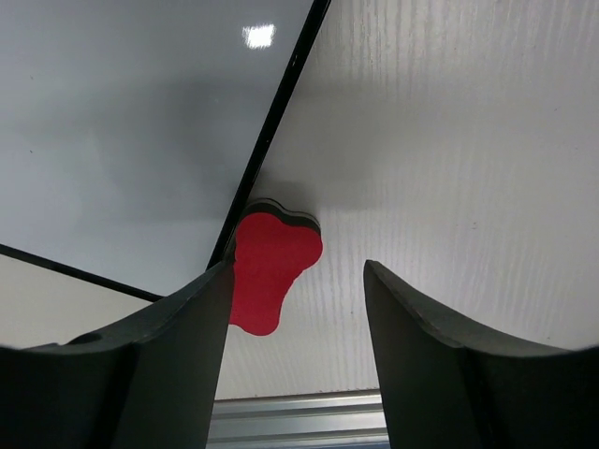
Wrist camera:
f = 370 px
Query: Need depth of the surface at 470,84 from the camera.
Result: That's 5.8 in.
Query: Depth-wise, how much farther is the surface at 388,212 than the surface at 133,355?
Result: The surface at 388,212 is farther by 4.5 in.
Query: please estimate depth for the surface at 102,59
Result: The surface at 102,59 sits about 5.6 in away.
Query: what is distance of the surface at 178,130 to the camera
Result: 6.2 in from the camera.
